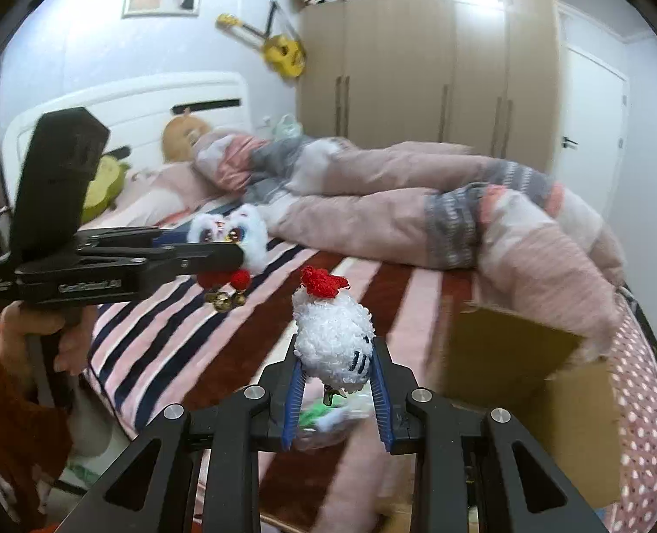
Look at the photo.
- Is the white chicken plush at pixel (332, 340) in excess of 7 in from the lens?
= no
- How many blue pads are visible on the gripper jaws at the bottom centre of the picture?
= Two
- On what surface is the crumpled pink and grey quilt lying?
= A bed with striped bedding
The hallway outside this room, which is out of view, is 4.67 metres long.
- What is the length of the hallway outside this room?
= The hallway is 4.67 metres long.
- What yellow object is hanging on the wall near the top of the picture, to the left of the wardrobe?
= Guitar
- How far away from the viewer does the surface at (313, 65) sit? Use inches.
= 70.9
